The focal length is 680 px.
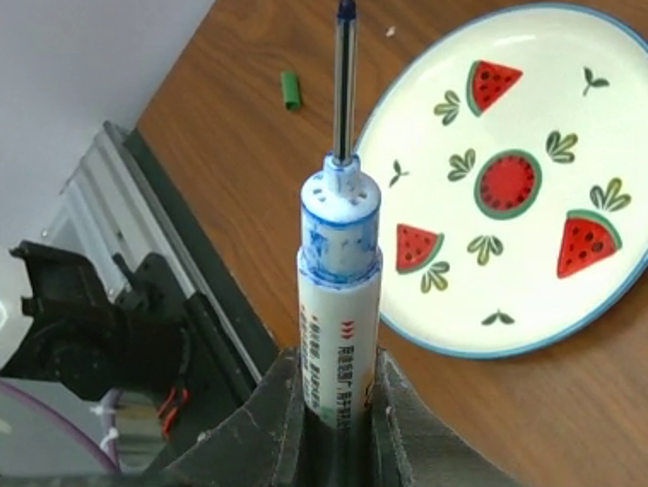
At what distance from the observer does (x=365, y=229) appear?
0.272 feet

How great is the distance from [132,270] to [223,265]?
118mm

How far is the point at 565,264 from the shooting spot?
347 mm

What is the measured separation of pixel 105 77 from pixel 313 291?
25.74 inches

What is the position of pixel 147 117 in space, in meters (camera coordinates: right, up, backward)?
(-0.174, 0.124, -0.679)

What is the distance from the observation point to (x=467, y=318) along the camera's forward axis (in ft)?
1.228

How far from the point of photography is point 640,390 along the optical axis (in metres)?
0.313

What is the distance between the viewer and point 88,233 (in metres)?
0.685

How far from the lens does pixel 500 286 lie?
0.368 m

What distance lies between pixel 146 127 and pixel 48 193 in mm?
147

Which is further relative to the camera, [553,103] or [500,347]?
[553,103]

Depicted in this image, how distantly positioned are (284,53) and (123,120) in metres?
0.242

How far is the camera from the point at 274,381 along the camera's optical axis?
11.9cm

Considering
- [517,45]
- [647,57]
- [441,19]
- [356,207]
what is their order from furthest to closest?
[441,19], [517,45], [647,57], [356,207]

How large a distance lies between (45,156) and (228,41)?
0.238m

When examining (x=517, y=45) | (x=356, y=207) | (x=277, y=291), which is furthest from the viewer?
(x=277, y=291)

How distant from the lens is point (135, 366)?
1.539ft

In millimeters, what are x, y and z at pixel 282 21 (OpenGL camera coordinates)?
(-34, 185, -573)

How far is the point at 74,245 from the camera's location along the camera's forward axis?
0.697m

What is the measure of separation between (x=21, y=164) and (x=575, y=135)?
55.7 centimetres

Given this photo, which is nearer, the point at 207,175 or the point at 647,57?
the point at 647,57

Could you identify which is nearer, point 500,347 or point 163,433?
point 500,347

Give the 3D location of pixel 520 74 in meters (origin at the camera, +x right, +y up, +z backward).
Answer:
(0.115, 0.099, -0.395)
